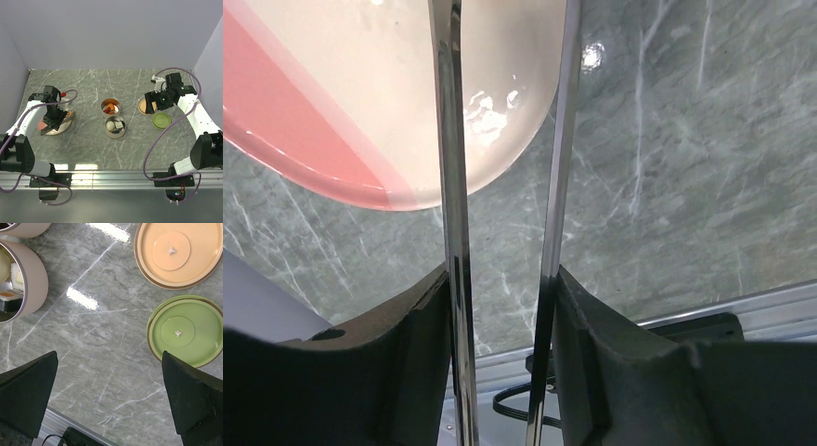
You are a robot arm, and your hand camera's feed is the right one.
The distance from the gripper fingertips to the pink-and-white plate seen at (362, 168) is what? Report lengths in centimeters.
12.7 cm

